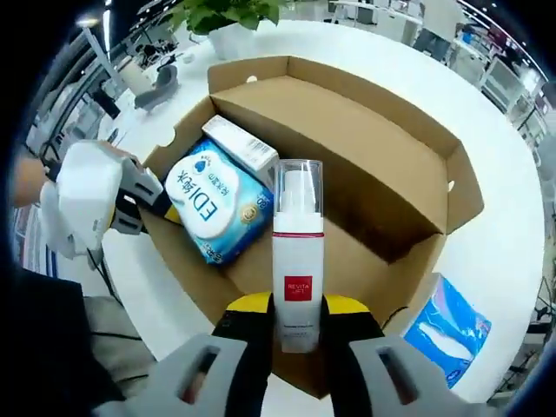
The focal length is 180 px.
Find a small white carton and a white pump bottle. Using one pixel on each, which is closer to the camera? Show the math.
Small white carton: pixel (241, 144), depth ≈ 17.6 cm
White pump bottle: pixel (296, 252), depth ≈ 9.3 cm
Comparison: 9.3 < 17.6
Closer to the camera: white pump bottle
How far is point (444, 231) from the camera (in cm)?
10.2
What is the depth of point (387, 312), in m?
0.10
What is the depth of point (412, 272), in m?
0.11
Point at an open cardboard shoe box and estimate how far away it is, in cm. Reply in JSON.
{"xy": [407, 173], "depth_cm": 13.4}
